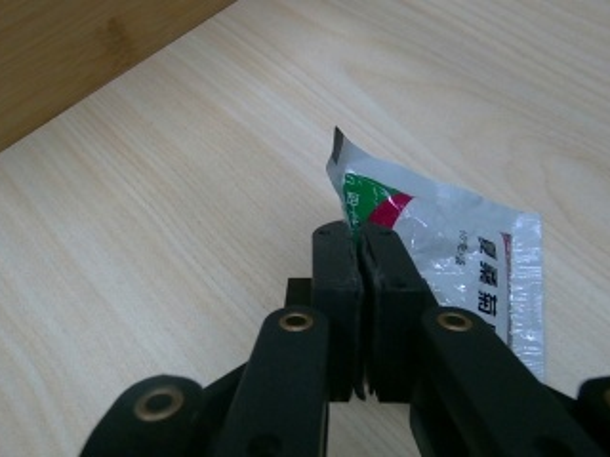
Estimate the true distance between point (511,174) and point (290,172). Answer in cm. Answer: 8.3
What's the z-distance of point (511,174) from the camera in cm? Answer: 15.2
How far does point (231,347) lie from the point of view of this shot in cm? Answer: 13.2
